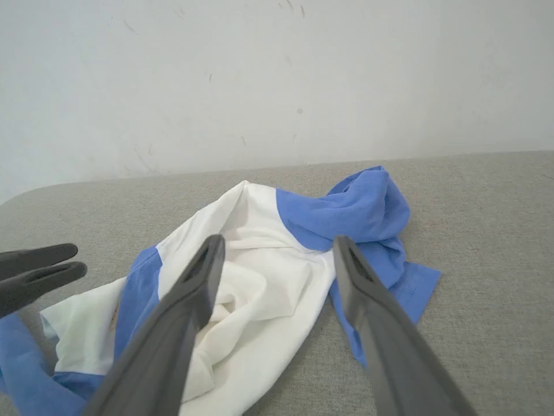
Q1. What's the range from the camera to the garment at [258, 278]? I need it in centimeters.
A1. 23 cm

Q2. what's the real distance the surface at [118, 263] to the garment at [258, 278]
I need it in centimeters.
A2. 19 cm

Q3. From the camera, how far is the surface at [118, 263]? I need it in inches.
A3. 13 in

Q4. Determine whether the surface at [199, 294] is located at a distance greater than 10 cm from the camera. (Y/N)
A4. N

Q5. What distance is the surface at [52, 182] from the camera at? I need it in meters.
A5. 0.79 m

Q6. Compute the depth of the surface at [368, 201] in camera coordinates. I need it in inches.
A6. 9 in

